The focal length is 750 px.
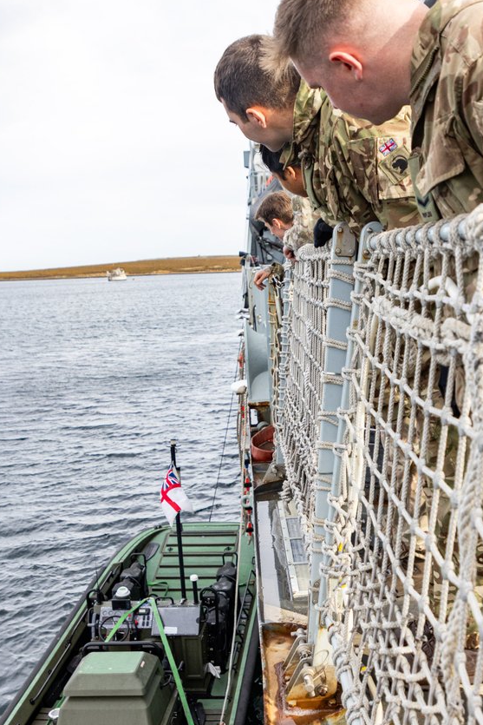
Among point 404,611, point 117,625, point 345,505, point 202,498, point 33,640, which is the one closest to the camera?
point 404,611

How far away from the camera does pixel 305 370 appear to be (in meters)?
4.95

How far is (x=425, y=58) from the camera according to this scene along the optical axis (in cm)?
205

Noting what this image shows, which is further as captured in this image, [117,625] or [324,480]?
[117,625]

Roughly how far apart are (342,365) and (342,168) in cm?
91

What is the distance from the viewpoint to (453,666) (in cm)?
186

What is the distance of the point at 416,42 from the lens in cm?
209

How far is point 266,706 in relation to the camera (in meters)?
3.57

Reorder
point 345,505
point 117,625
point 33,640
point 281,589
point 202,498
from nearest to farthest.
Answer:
point 345,505, point 281,589, point 117,625, point 33,640, point 202,498

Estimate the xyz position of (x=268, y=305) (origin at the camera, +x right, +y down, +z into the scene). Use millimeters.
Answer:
(322, -673, 8908)

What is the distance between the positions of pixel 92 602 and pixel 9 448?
19674mm

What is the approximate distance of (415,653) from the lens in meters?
2.22

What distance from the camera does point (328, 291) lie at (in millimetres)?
3643

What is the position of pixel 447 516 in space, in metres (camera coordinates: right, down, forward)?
(0.90, 0.67, 3.19)

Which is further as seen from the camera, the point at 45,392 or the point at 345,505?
the point at 45,392

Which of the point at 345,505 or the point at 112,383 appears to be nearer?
the point at 345,505

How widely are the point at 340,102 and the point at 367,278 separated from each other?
2.60 ft

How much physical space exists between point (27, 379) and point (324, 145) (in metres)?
45.9

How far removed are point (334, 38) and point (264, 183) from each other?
52.8 feet

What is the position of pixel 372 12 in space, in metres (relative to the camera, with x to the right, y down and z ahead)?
(0.39, -1.03, 2.25)

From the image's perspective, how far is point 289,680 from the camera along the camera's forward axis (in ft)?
12.2

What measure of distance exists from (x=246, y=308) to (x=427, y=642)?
11796 millimetres

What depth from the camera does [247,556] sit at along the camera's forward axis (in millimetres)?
12529
